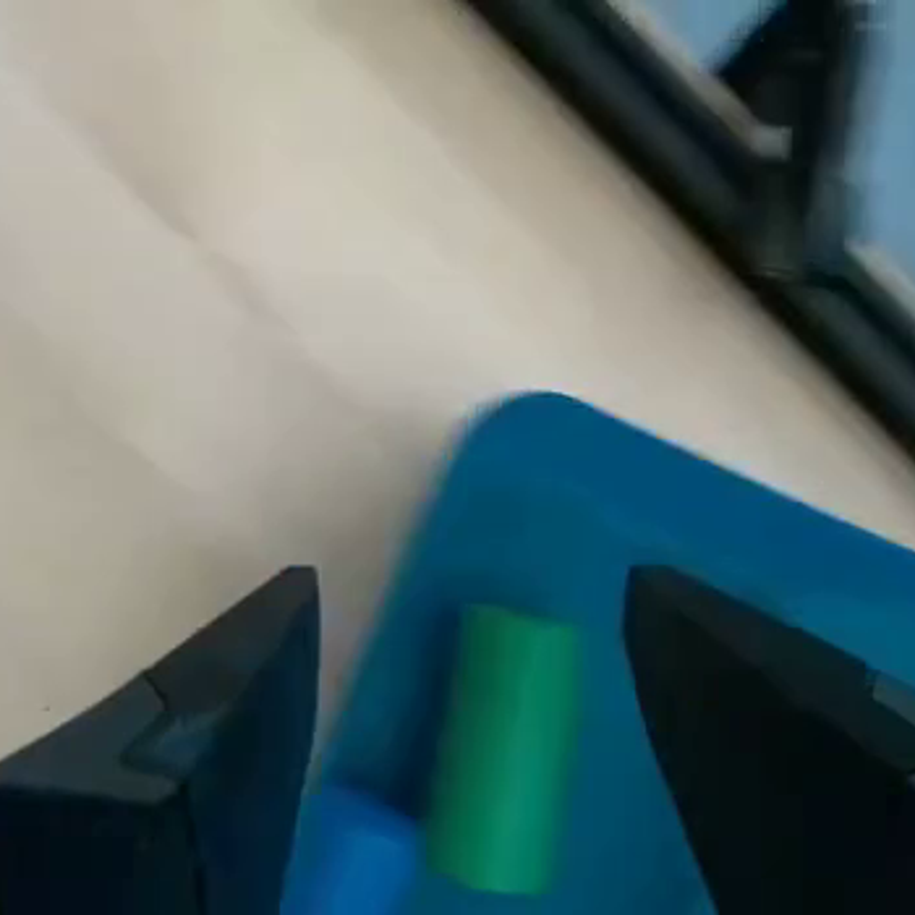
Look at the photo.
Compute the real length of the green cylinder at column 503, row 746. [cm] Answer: 6.3
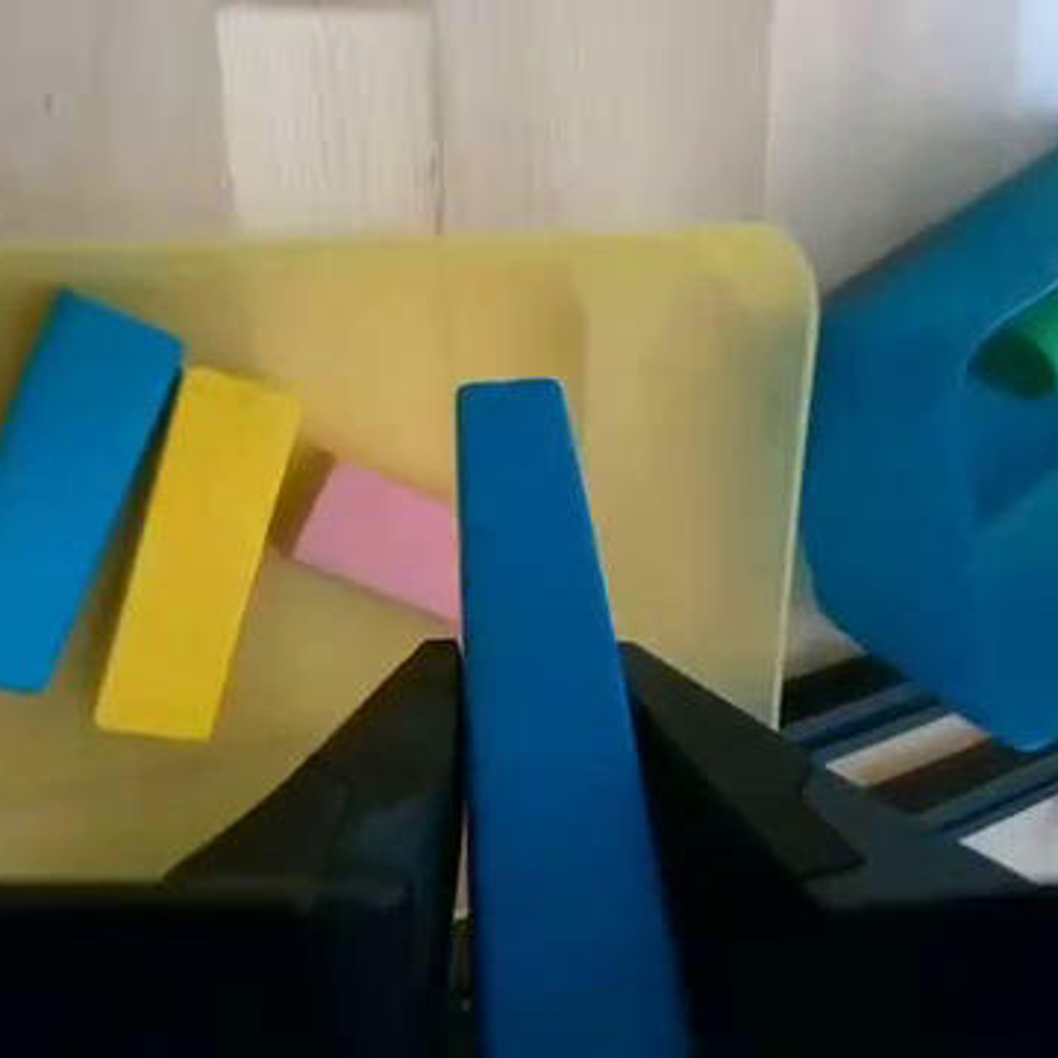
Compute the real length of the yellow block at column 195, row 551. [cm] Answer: 7.5
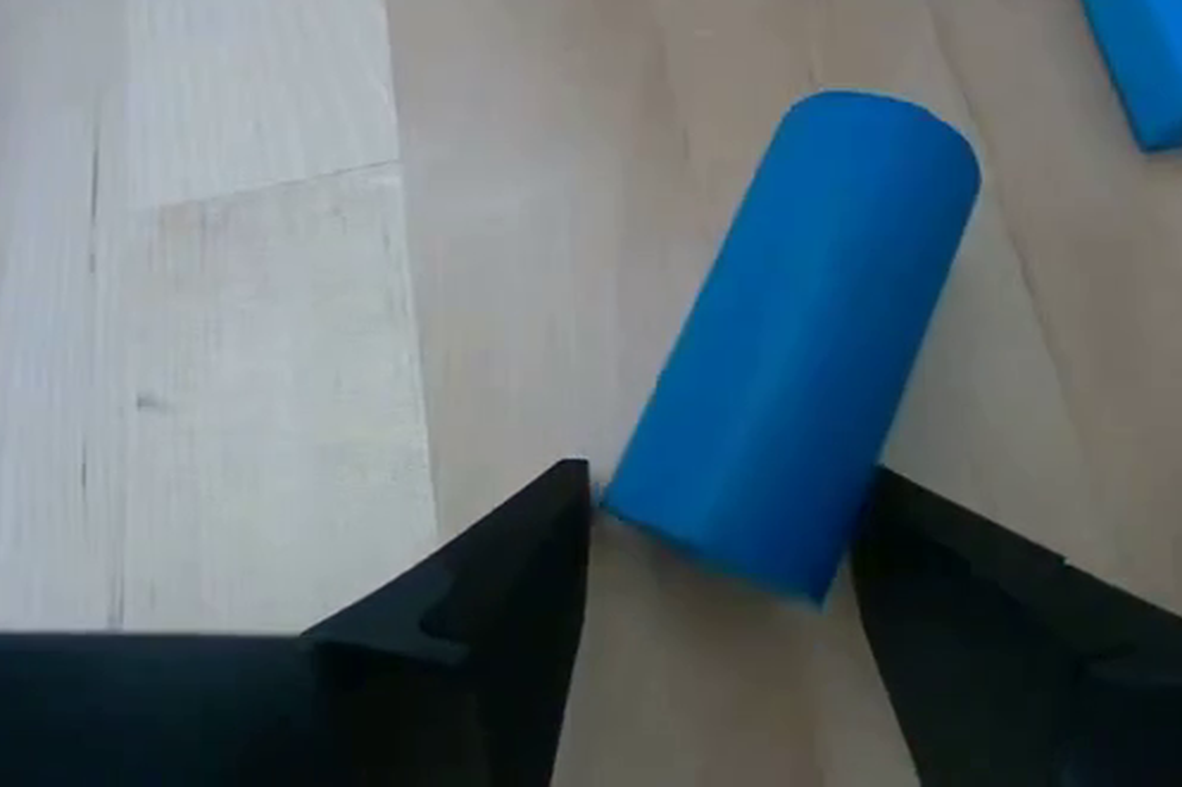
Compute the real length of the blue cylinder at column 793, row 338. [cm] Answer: 5.9
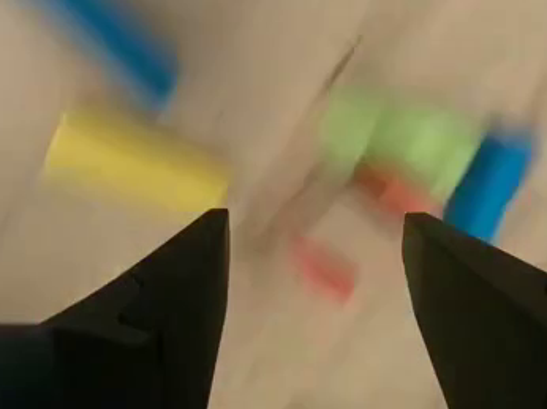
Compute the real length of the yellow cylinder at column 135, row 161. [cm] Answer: 7.2
